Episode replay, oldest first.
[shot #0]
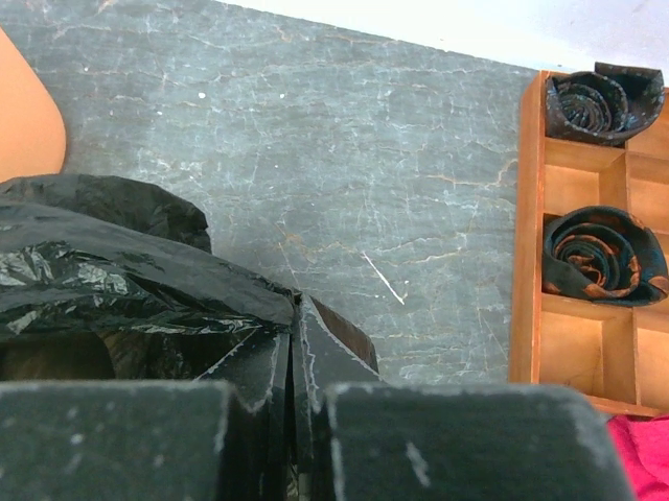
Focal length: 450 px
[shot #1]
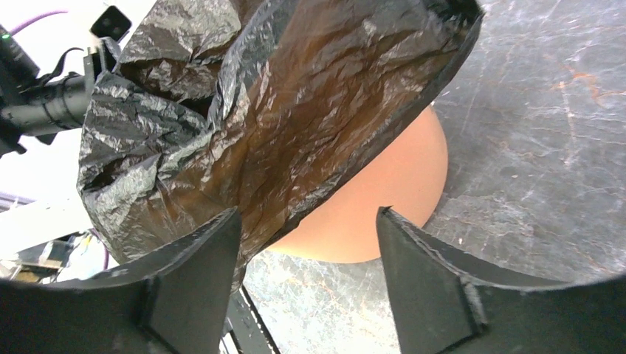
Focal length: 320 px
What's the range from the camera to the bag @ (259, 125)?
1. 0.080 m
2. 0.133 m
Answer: 2
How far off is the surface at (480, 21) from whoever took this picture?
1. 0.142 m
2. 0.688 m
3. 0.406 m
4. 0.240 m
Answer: 1
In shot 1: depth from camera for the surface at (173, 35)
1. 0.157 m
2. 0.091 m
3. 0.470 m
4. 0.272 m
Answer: 4
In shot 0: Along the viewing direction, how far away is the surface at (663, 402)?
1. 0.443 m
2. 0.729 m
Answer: 1
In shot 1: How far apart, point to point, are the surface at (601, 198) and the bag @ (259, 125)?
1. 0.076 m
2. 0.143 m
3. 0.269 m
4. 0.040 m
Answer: 3
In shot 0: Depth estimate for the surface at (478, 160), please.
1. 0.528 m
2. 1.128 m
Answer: 1
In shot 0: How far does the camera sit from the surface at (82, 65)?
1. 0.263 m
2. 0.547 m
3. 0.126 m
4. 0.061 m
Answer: 2
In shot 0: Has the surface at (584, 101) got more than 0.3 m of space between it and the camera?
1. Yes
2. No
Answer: 1
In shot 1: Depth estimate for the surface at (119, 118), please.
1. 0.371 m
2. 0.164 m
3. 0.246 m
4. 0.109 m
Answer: 3
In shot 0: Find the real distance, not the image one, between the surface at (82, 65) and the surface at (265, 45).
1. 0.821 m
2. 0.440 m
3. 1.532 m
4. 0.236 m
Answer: 4
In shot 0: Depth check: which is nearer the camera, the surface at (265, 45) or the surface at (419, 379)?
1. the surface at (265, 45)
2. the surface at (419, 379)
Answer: 2
